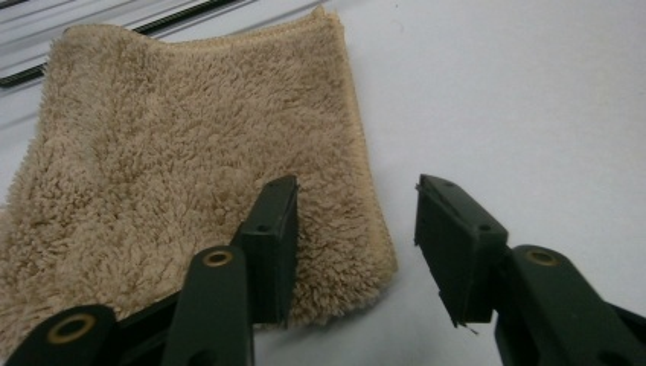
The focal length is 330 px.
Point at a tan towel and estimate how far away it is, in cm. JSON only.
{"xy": [179, 122], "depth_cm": 11.9}
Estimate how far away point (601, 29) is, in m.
0.18
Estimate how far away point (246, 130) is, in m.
0.12
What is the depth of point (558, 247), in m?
0.12
